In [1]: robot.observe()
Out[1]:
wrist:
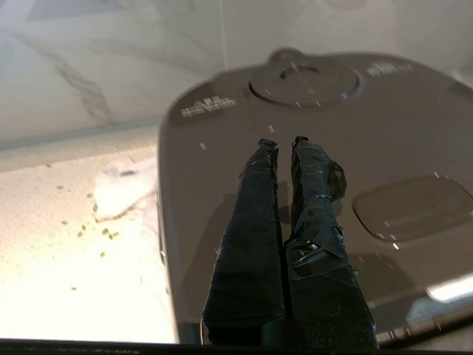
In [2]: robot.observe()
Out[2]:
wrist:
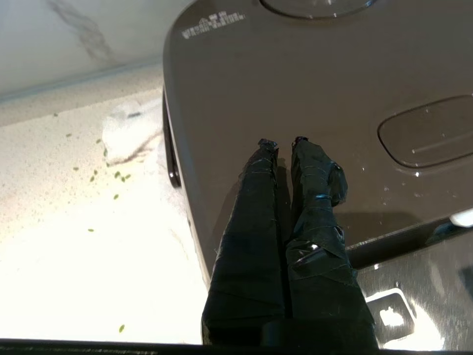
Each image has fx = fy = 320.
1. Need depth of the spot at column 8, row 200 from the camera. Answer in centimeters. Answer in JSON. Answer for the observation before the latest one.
{"value_cm": 51.1}
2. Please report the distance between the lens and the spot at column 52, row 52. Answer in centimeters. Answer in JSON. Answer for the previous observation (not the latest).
{"value_cm": 44.5}
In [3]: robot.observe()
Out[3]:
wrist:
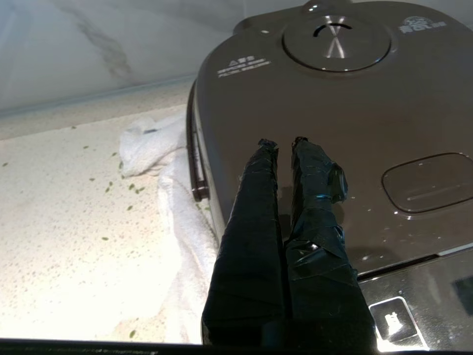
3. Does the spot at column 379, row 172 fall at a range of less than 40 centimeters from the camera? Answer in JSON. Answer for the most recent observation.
{"value": true}
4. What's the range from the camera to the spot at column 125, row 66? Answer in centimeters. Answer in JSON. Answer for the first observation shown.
{"value_cm": 47.9}
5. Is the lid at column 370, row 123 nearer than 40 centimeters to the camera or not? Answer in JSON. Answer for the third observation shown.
{"value": true}
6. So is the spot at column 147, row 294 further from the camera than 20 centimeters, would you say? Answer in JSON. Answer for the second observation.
{"value": true}
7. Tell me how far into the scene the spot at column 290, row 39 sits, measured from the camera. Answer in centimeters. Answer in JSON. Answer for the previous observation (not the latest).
{"value_cm": 24.1}
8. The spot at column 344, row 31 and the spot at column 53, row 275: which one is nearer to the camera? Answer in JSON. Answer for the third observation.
{"value": "spot at column 344, row 31"}
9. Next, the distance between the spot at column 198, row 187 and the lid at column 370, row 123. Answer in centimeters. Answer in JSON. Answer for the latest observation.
{"value_cm": 15.7}
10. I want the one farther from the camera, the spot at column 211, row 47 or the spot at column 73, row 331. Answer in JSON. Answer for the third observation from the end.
{"value": "spot at column 211, row 47"}
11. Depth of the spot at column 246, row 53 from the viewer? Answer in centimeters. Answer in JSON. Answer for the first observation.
{"value_cm": 50.2}
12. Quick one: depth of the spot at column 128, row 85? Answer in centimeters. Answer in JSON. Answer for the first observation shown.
{"value_cm": 50.2}
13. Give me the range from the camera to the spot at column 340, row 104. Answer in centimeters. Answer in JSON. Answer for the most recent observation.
{"value_cm": 23.5}
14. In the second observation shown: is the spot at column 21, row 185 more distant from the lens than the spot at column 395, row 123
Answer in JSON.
{"value": true}
